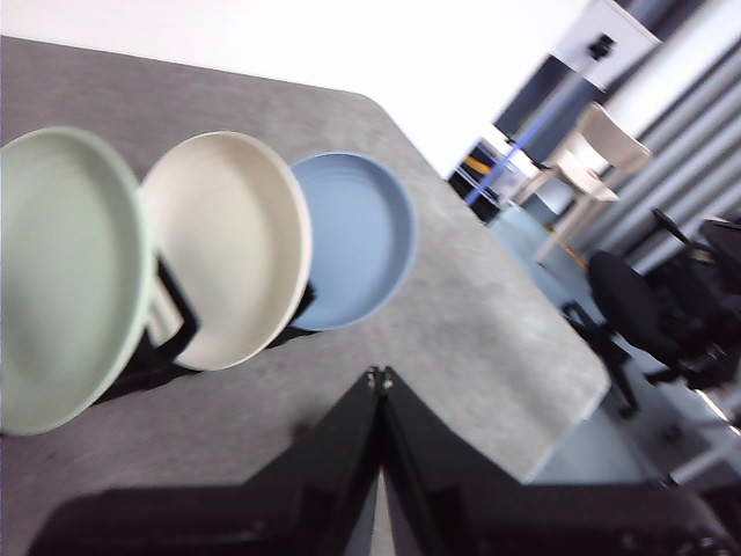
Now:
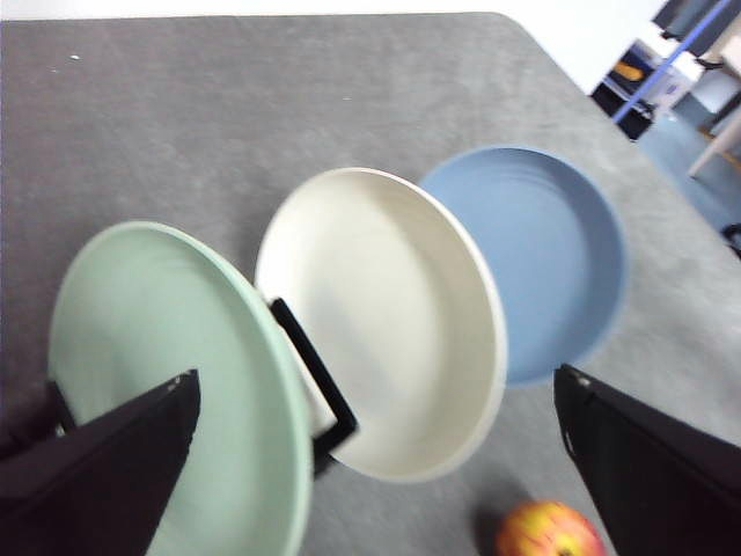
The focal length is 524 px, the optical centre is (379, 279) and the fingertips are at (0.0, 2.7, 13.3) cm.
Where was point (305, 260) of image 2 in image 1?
[173, 209]
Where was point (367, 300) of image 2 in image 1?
[220, 238]
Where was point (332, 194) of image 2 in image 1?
[198, 154]
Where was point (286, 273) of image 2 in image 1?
[157, 220]
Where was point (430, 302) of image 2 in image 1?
[264, 239]
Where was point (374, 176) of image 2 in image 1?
[231, 139]
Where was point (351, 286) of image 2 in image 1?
[208, 228]
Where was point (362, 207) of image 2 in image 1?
[220, 166]
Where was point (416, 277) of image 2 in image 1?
[255, 220]
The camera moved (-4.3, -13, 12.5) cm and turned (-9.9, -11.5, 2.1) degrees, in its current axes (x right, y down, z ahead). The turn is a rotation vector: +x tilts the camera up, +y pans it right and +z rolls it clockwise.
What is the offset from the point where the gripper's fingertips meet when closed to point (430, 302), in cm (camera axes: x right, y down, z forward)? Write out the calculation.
Match in image 1: (264, 239)
Lens distortion: small
Without the rotation = (264, 239) rotated by (9.9, 11.5, -2.1) degrees = (366, 150)
Parallax in y = 150 - 302 = -152 px
Pixels from centre = 150 - 279 = -129 px
Depth = (focal length × move down - pixels from centre × move ahead) / parallax = (524 × (-13) - (-129) × 12.5) / (-152) = (-6812 - (-1612.5)) / (-152) = -5199.5 / (-152) = 34.2 cm
Right of the camera = (x - centre x) × depth / focal length = (430 - 379) × 34.2 / 524 = 3.3 cm
Down from the camera = (y - centre y) × depth / focal length = (302 - 279) × 34.2 / 524 = 1.5 cm
Offset = (right, down, depth) - fingertips = (3.3, 1.5, 34.2) - (0.0, 2.7, 13.3) = (3.3, -1.2, 20.9) cm
Would closing now pinch that exact spot? no
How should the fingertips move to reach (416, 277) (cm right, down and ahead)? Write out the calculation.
Match in image 1: (255, 220)
Lens distortion: small
Without the rotation = (255, 220) rotated by (9.9, 11.5, -2.1) degrees = (357, 131)
Parallax in y = 131 - 277 = -146 px
Pixels from centre = 131 - 279 = -148 px
Depth = (focal length × move down - pixels from centre × move ahead) / parallax = (524 × (-13) - (-148) × 12.5) / (-146) = (-6812 - (-1850)) / (-146) = -4962 / (-146) = 34.0 cm
Right of the camera = (x - centre x) × depth / focal length = (416 - 379) × 34.0 / 524 = 2.4 cm
Down from the camera = (y - centre y) × depth / focal length = (277 - 279) × 34.0 / 524 = -0.1 cm
Offset = (right, down, depth) - fingertips = (2.4, -0.1, 34.0) - (0.0, 2.7, 13.3) = (2.4, -2.8, 20.7) cm
Would closing now pinch that exact spot? no
